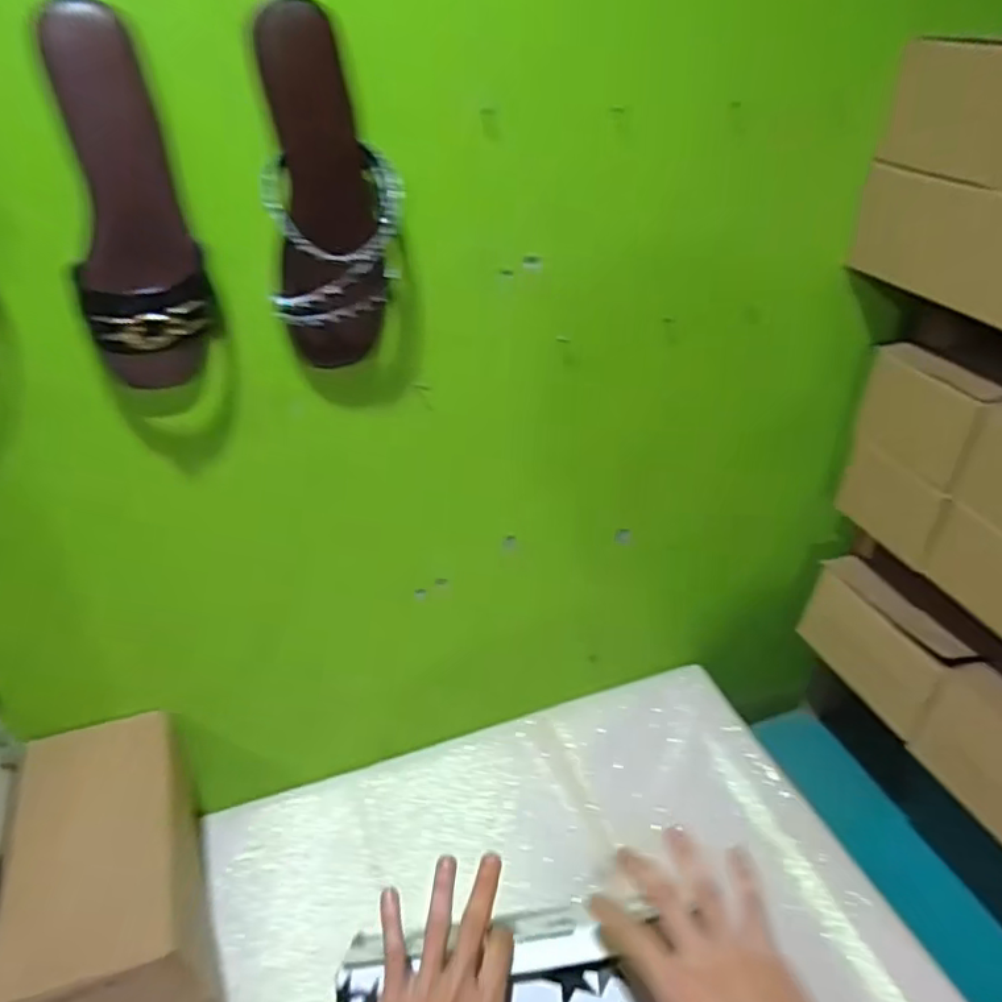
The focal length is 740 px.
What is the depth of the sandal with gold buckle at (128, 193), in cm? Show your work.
Edge pixels: (56, 0), (173, 388)
Physical size ≈ 28.3 cm
Apparent size = √((173 - 56)² + (388 - 0)²) = 405 px
Distance = focal length × physical size / apparent size = 740 × 28.3 / 405 = 51.7 cm
